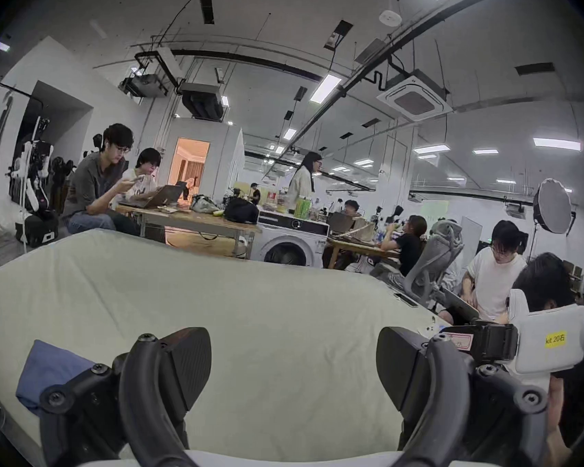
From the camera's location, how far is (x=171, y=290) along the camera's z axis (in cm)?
56.8

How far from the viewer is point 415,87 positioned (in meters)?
2.106

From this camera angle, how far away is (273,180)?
8.590 meters

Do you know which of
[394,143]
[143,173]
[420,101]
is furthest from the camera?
[394,143]

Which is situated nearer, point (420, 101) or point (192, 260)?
point (192, 260)

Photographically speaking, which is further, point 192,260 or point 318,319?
point 192,260

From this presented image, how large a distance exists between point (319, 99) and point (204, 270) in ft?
14.535

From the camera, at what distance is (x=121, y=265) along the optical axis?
0.587 metres

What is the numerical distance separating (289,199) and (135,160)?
219.31 inches

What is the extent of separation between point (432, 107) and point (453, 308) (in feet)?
11.182

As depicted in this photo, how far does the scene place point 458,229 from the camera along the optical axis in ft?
3.978

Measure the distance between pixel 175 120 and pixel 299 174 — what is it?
5.632 meters

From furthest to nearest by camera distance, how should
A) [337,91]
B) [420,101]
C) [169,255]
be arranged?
[337,91] → [420,101] → [169,255]

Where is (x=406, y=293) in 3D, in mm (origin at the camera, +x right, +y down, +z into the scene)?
(977, 507, 1437)

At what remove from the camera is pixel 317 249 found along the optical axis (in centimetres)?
160.5

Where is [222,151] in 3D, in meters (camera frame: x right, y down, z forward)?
(-2.204, -2.655, 5.687)

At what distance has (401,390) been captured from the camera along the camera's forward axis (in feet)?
0.222

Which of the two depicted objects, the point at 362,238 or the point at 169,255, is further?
the point at 362,238

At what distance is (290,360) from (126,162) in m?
6.140

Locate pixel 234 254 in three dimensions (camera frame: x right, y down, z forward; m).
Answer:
(-0.456, 0.162, 1.498)

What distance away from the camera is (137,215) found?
3.874 feet

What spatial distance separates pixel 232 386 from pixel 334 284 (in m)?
0.831

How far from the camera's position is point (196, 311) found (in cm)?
50.8
